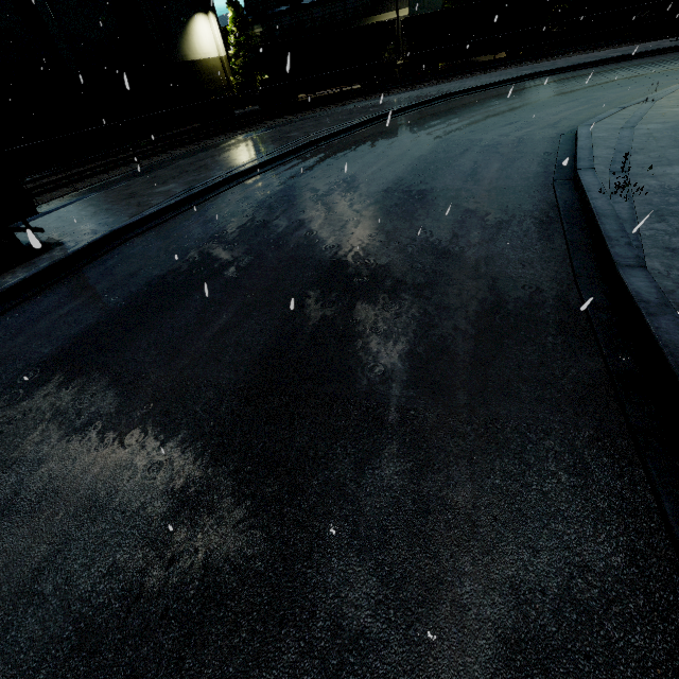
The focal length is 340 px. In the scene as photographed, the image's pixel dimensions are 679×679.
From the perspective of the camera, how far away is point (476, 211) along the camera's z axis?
7266 mm

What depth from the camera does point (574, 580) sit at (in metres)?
2.33

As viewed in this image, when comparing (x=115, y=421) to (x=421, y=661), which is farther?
(x=115, y=421)

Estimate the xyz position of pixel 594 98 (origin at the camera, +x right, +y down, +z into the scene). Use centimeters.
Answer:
(1061, -1004, 1412)

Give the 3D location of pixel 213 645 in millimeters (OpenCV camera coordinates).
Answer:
(-878, 2138, 2371)

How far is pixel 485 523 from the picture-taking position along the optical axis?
2688mm

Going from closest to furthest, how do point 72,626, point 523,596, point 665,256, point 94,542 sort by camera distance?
point 523,596, point 72,626, point 94,542, point 665,256

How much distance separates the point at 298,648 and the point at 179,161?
20.9 metres

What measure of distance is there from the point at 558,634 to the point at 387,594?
1077 mm

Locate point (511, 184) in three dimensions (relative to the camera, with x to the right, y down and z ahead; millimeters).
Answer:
(4142, -3734, 8156)

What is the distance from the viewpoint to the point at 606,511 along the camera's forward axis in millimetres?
2617

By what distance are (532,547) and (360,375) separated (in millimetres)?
2293

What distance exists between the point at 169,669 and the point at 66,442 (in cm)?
291

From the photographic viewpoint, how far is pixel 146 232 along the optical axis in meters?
9.79

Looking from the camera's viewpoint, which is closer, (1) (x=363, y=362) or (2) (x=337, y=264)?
(1) (x=363, y=362)

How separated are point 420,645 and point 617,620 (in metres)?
1.26

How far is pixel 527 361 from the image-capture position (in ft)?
12.8

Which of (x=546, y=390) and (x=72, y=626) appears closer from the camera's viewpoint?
(x=72, y=626)

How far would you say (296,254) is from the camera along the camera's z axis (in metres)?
7.09

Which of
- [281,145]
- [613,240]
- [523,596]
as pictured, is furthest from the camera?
[281,145]

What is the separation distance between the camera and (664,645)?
204 centimetres

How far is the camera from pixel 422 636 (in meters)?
2.24

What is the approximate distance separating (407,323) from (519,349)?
4.68 feet
